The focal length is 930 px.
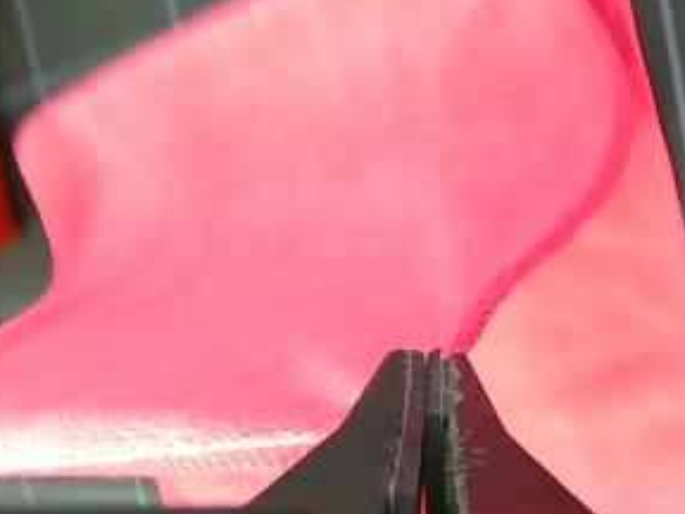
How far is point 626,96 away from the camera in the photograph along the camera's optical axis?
29.1 centimetres

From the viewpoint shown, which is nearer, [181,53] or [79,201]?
[181,53]

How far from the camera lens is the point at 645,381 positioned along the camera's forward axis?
12.12 inches

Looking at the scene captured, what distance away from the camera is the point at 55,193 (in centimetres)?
47.3

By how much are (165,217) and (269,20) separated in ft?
0.342

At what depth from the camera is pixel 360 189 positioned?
35.3 cm

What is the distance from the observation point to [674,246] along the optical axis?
0.292 metres

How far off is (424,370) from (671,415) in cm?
20.6

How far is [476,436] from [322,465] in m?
0.018

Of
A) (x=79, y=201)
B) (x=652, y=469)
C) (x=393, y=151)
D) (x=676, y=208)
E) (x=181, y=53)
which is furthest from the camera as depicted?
(x=79, y=201)

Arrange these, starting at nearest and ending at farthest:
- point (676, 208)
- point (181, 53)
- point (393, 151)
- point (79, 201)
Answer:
point (676, 208)
point (393, 151)
point (181, 53)
point (79, 201)

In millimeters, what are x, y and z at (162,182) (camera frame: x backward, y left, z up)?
(-429, 80, 34)

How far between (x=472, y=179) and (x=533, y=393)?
82mm

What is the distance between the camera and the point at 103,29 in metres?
0.443

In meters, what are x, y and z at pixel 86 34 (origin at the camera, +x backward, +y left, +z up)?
(-0.451, 0.119, 0.104)

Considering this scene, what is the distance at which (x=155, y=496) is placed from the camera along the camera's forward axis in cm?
47.3

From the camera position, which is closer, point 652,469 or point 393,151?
point 652,469

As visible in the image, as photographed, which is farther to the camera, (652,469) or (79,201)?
(79,201)

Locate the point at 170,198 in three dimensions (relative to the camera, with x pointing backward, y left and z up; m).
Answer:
(-0.427, 0.076, 0.026)

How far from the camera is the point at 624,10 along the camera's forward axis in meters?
0.288

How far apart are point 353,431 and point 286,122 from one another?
28.6cm

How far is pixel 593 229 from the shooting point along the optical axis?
12.08 inches

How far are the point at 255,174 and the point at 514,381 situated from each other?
0.138m
